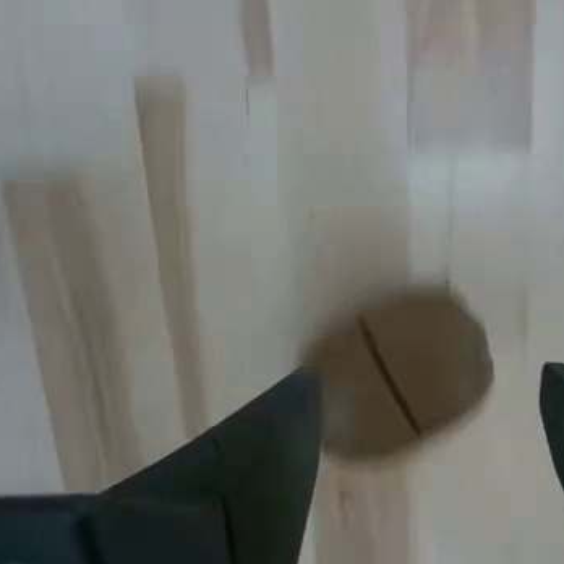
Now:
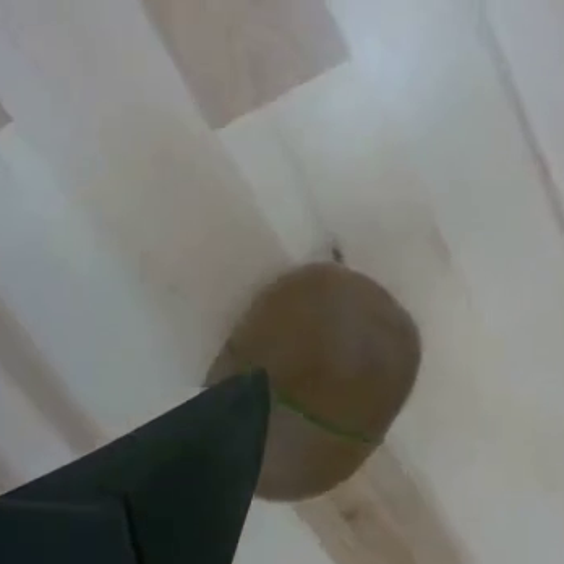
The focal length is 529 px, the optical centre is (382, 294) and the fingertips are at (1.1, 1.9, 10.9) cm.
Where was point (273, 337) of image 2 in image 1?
[396, 332]
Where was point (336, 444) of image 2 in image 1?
[400, 424]
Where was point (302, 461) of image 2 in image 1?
[368, 427]
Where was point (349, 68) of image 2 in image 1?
[525, 158]
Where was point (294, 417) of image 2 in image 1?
[383, 390]
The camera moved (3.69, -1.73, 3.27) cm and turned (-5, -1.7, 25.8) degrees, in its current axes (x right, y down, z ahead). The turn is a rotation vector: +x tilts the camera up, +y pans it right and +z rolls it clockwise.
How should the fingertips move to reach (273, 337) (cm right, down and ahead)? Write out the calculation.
In image 1: (396, 332)
Lens distortion: small
Corrected for the turn = (396, 332) rotated by (5, 1.7, -25.8) degrees = (416, 274)
Parallax in x = 416 - 273 = 143 px
Pixels from centre = 416 - 382 = 34 px
Depth = (focal length · move right - pixels from centre · move ahead) / parallax = (529 · 3.69 - 34 · 3.27) / 143 = (1952.01 - 111.18) / 143 = 1840.83 / 143 = 12.9 cm
Right of the camera = (x - centre x) · depth / focal length = (273 - 382) · 12.9 / 529 = -2.7 cm
Down from the camera = (y - centre y) · depth / focal length = (337 - 294) · 12.9 / 529 = 1.0 cm
From the fingertips = (right, down, depth) - fingertips = (-2.7, 1.0, 12.9) - (1.1, 1.9, 10.9) = (-3.8, -0.9, 2.0) cm
Between the fingers? no
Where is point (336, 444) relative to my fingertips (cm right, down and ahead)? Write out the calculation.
In image 1: (400, 424)
Lens distortion: small
Corrected for the turn = (400, 424) rotated by (5, 1.7, -25.8) degrees = (459, 354)
Parallax in x = 459 - 336 = 123 px
Pixels from centre = 459 - 382 = 77 px
Depth = (focal length · move right - pixels from centre · move ahead) / parallax = (529 · 3.69 - 77 · 3.27) / 123 = (1952.01 - 251.79) / 123 = 1700.22 / 123 = 13.8 cm
Right of the camera = (x - centre x) · depth / focal length = (336 - 382) · 13.8 / 529 = -1.2 cm
Down from the camera = (y - centre y) · depth / focal length = (444 - 294) · 13.8 / 529 = 3.9 cm
From the fingertips = (right, down, depth) - fingertips = (-1.2, 3.9, 13.8) - (1.1, 1.9, 10.9) = (-2.3, 2.0, 2.9) cm
Between the fingers? no
